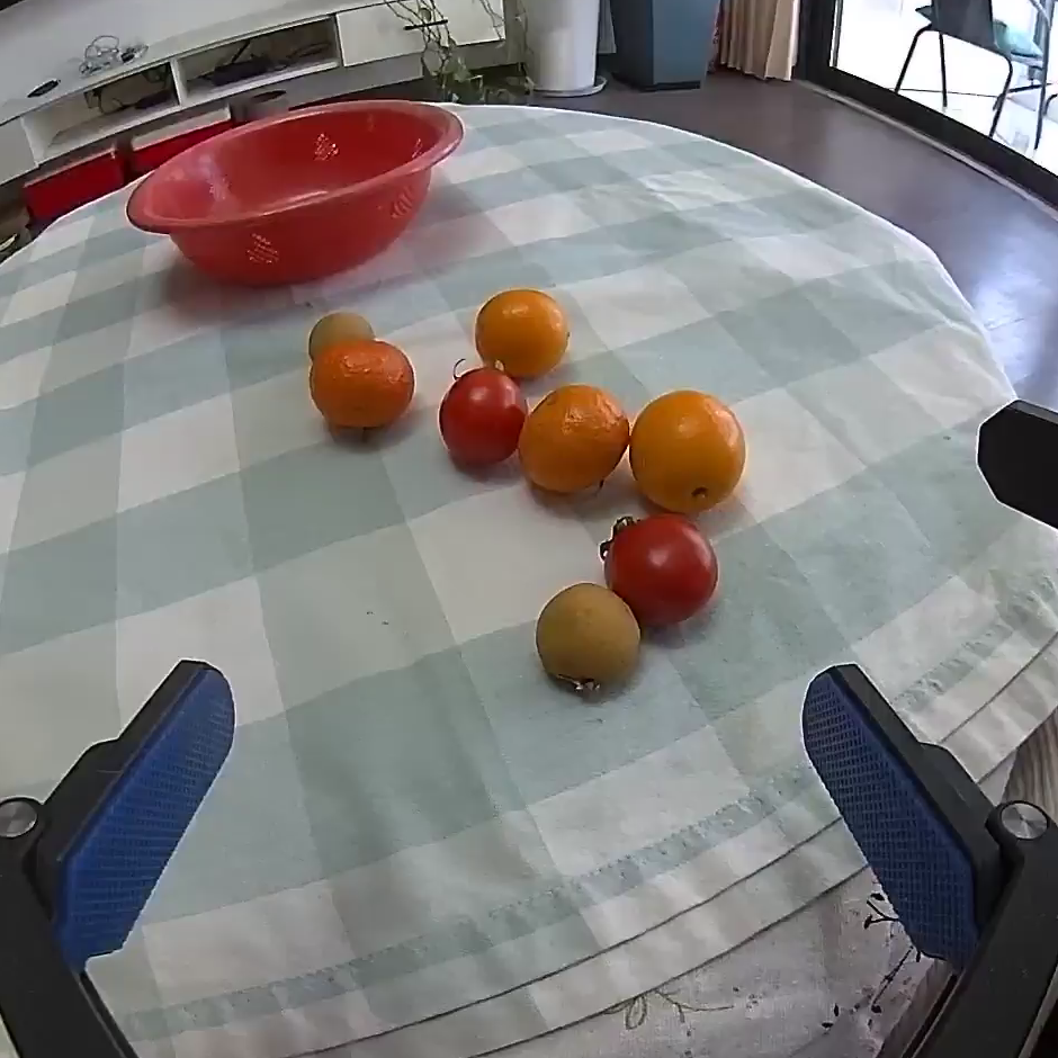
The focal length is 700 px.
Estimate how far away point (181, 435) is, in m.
0.271
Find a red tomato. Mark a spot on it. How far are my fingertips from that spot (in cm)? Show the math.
Where the fingertips would meet: at (515, 654), depth: about 13.1 cm
Red tomato: at (660, 561), depth: about 18.5 cm
Ahead = object depth - fingertip depth = 18.5 - 13.1 = 5.4 cm
Right of the fingertips: about 3.9 cm
Down from the fingertips: about -1.1 cm
Total distance = sqrt(ahead^2 + right^2 + down^2) = sqrt(5.4^2 + 3.9^2 + (-1.1)^2) = 6.8 cm
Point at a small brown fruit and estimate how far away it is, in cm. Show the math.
Location: (584, 627)
Edge pixels: (542, 613), (637, 663)
Size in the image = sqrt((637 - 542)^2 + (663 - 613)^2) = 107 px
Physical size: about 2.9 cm
Depth = focal length * physical size / size in the image = 700 * 2.9 / 107 = 19.0 cm
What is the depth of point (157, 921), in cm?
13.3
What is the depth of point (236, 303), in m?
0.342
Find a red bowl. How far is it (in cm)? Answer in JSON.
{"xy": [334, 216], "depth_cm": 30.8}
